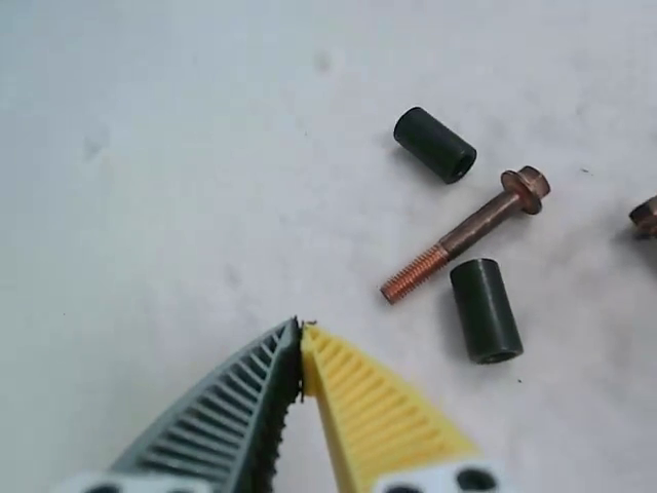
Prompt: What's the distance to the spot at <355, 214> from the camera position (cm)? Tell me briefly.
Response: The depth is 21.5cm.

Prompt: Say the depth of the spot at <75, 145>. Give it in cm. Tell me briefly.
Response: That's 29.7cm.

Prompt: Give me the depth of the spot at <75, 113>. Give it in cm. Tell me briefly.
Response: Somewhere near 31.4cm.

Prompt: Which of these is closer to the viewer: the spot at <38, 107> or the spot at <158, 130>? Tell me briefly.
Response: The spot at <158, 130> is the nearer one.

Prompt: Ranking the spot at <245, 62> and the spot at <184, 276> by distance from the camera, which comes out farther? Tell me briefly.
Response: the spot at <245, 62>

